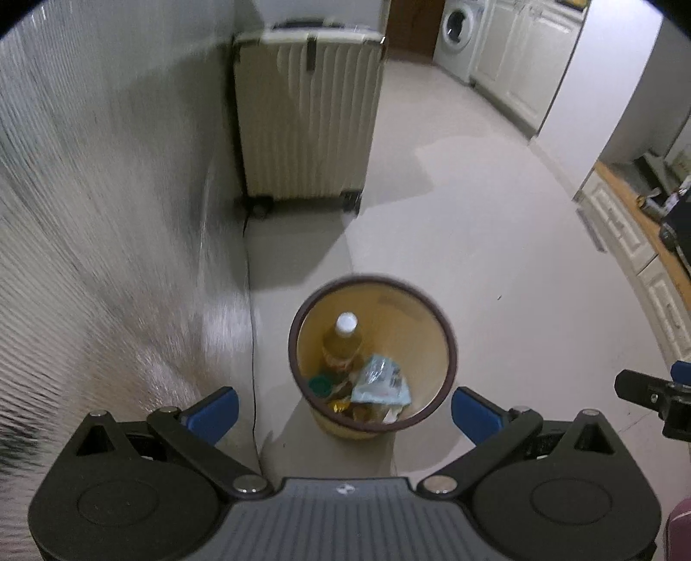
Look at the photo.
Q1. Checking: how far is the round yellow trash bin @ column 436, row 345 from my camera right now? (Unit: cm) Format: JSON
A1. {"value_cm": 51.0}

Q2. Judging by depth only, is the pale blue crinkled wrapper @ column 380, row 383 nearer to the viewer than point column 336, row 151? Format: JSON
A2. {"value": true}

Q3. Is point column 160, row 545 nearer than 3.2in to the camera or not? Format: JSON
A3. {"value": true}

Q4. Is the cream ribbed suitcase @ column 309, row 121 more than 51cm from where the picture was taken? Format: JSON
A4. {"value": true}

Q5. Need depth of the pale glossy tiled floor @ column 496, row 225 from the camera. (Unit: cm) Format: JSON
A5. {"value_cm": 101.6}

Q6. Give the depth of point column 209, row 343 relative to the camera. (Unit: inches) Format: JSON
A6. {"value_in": 15.1}

